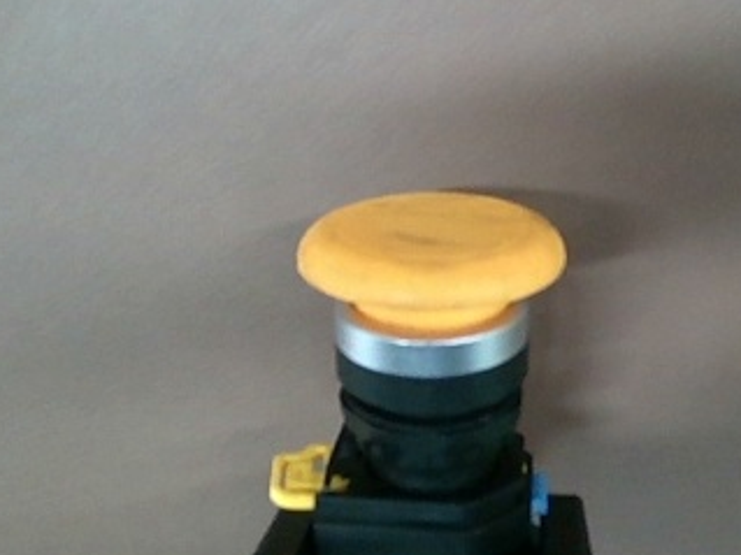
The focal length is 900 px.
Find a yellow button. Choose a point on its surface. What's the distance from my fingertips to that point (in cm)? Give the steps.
Where the fingertips would meet: at (439, 549), depth ≈ 16.4 cm
Yellow button: at (428, 263), depth ≈ 11.7 cm
Ahead = object depth - fingertip depth = 11.7 - 16.4 = -4.7 cm
Right of the fingertips ≈ 0.2 cm
Down from the fingertips ≈ -5.4 cm
Total distance = sqrt(ahead^2 + right^2 + down^2) = sqrt((-4.7)^2 + 0.2^2 + (-5.4)^2) = 7.2 cm
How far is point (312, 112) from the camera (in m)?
0.16
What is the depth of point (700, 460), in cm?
17.0
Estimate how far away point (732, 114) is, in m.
0.15
